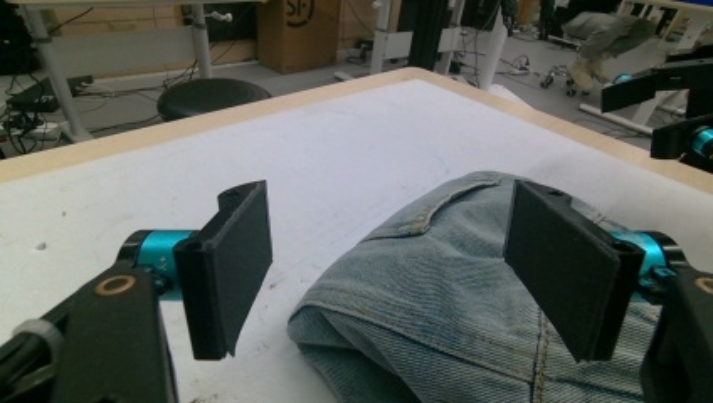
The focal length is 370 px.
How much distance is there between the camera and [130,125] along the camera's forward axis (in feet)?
5.54

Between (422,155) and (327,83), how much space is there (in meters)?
2.21

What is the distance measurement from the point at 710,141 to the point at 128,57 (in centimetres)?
186.7

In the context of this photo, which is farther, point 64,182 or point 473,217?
point 64,182

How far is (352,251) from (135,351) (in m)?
0.15

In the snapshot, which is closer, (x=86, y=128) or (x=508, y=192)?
(x=508, y=192)

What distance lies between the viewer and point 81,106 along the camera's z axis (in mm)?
1777

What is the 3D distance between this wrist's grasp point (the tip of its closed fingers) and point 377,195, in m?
0.20

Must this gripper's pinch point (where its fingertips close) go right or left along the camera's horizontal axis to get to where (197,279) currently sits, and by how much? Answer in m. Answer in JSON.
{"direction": "left", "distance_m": 0.041}

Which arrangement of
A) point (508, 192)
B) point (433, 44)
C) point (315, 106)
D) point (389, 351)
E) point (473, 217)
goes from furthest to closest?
1. point (433, 44)
2. point (315, 106)
3. point (508, 192)
4. point (473, 217)
5. point (389, 351)

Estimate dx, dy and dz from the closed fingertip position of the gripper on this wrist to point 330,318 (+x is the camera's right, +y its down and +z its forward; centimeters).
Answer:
(-2.1, 4.5, 5.1)

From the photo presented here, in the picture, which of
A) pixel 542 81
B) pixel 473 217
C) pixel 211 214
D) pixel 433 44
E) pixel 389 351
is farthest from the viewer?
pixel 542 81

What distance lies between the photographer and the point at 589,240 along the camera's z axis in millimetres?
75

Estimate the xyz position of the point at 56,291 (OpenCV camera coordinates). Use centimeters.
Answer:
(-17.2, 5.2, 20.7)

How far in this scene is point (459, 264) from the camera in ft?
0.54

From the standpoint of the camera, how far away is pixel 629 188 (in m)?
0.38

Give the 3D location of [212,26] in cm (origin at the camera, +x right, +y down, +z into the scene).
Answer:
(-91.8, -111.9, 231.3)

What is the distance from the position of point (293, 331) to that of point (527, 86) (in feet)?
10.04

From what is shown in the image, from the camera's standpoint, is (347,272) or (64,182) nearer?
(347,272)

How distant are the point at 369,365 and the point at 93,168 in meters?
0.28

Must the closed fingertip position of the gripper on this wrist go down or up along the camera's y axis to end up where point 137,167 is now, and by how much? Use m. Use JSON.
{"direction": "up", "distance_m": 0.037}

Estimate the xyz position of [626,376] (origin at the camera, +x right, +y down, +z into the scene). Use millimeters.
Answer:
(84, 55, 113)

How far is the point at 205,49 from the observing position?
1.67m

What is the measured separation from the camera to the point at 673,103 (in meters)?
2.53

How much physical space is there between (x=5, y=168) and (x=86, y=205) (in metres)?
0.10

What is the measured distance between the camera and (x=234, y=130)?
383 millimetres

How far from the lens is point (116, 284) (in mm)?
65
